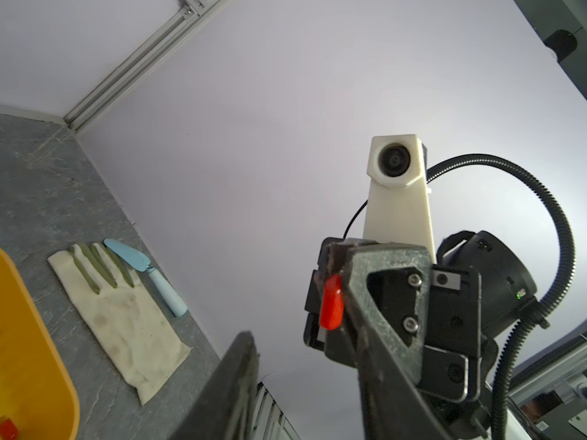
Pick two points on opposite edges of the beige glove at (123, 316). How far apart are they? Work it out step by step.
Actual span ≈ 25.0 cm
Edge pixels: (75, 246), (166, 378)
Span in pixels = √((166 − 75)² + (378 − 246)²) = 160 px
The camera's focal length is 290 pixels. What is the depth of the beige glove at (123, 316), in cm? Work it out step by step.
Depth = focal length × actual span ÷ span in pixels = 290 × 25.0 ÷ 160 = 45.3 cm
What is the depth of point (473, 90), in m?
0.63
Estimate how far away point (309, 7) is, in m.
0.66
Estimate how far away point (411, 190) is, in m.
0.17
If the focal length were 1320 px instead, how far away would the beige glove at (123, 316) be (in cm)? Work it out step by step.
Depth = focal length × actual span ÷ span in pixels = 1320 × 25.0 ÷ 160 = 206.2 cm
